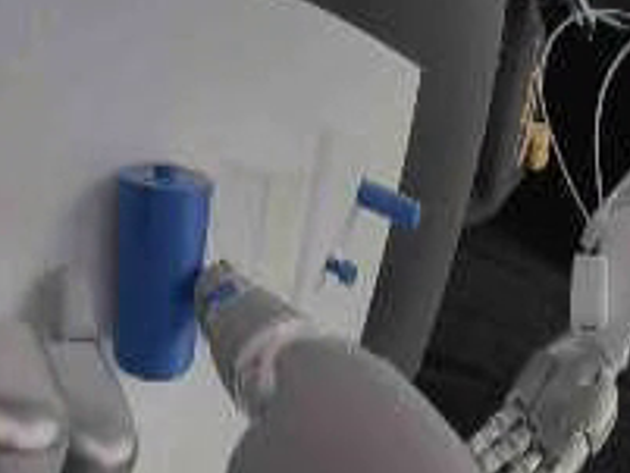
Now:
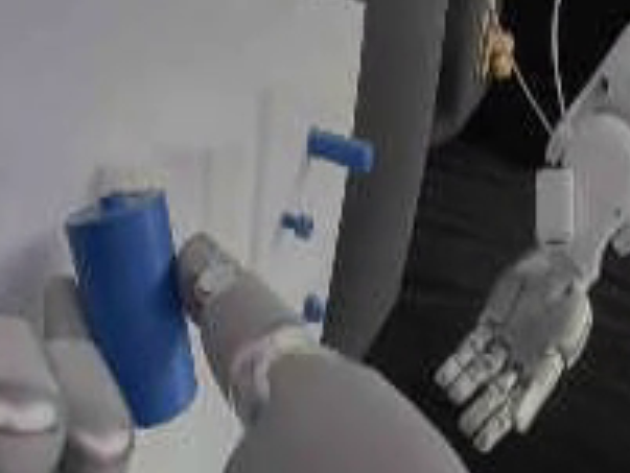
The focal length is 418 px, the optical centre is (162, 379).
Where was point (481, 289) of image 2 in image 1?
[505, 375]
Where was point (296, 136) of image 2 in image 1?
[347, 182]
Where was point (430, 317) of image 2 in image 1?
[452, 399]
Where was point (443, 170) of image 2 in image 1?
[474, 254]
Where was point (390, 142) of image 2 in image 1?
[432, 204]
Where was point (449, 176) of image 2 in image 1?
[480, 262]
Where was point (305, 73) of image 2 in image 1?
[359, 120]
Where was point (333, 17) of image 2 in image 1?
[389, 74]
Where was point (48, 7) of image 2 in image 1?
out of view
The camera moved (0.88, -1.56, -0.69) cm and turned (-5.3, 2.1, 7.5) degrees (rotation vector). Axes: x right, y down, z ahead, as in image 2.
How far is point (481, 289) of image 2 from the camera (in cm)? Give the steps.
Match in image 1: (505, 375)
Lens distortion: too large to triangulate
Depth ≈ 123.6 cm
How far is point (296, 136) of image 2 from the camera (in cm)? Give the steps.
Match in image 1: (347, 182)
Lens distortion: too large to triangulate
Depth ≈ 25.7 cm
